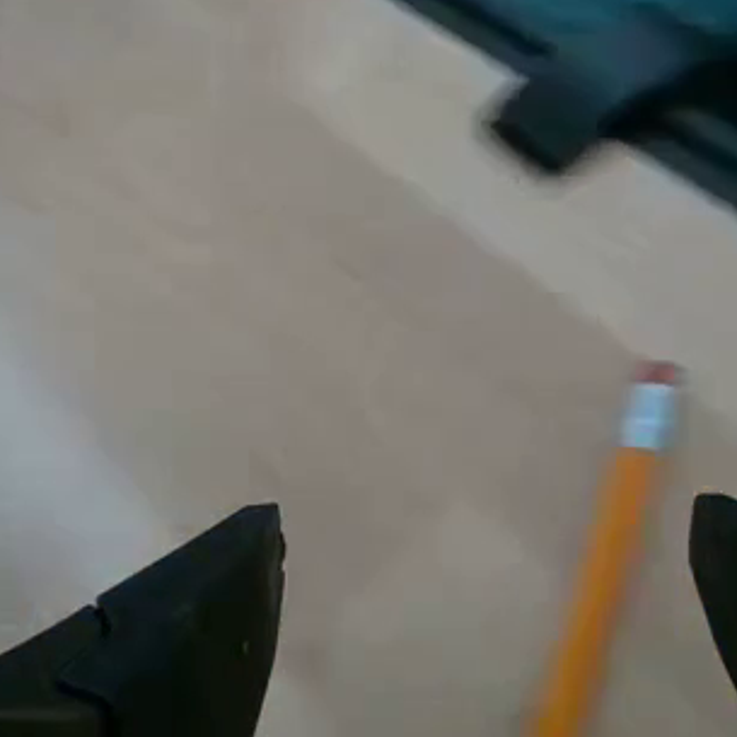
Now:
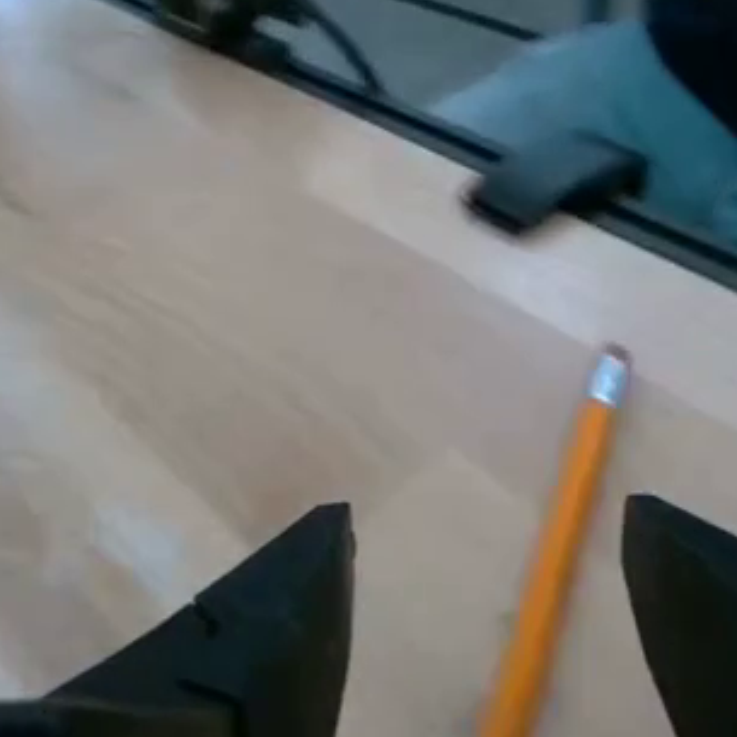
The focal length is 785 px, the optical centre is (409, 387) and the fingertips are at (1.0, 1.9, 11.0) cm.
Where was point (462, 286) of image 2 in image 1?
[488, 259]
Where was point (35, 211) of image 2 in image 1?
out of view
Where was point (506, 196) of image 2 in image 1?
[543, 122]
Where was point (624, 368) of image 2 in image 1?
[675, 396]
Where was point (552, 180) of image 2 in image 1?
[601, 94]
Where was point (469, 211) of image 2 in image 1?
[498, 139]
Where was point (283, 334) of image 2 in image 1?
[274, 331]
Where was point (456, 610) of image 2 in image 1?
[461, 708]
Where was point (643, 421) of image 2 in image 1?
[691, 465]
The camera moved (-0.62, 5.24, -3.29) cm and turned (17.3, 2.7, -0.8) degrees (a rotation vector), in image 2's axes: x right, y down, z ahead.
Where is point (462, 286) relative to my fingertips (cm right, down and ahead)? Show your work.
Match in image 1: (488, 259)
Lens distortion: small
With the camera's turn undone = (488, 259) rotated by (-17.3, -2.7, 0.8) degrees = (450, 499)
Disparity in y = 499 − 286 = 213 px
Pixels from centre = 499 − 387 = 112 px
Depth = (focal length × move down − pixels from centre × move ahead) / disparity = (785 × 5.24 − 112 × (-3.29)) / 213 = (4113.4 − (-368.48)) / 213 = 4481.88 / 213 = 21.0 cm
Right of the camera = (x − centre x) × depth / focal length = (462 − 409) × 21.0 / 785 = 1.4 cm
Down from the camera = (y − centre y) × depth / focal length = (286 − 387) × 21.0 / 785 = -2.7 cm
Offset = (right, down, depth) − fingertips = (1.4, -2.7, 21.0) − (1.0, 1.9, 11.0) = (0.4, -4.6, 10.0) cm
Between the fingers? no
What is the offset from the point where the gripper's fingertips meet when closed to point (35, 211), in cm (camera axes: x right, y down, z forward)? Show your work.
Match in image 1: out of view, so can't triangulate
Estimated depth ≈ 25.2 cm
Right of the camera = (x − centre x) × depth / focal length = (35 − 409) × 25.2 / 785 = -12.0 cm
Down from the camera = (y − centre y) × depth / focal length = (211 − 387) × 25.2 / 785 = -5.6 cm
Offset = (right, down, depth) − fingertips = (-12.0, -5.6, 25.2) − (1.0, 1.9, 11.0) = (-13.0, -7.5, 14.2) cm
Between the fingers? no
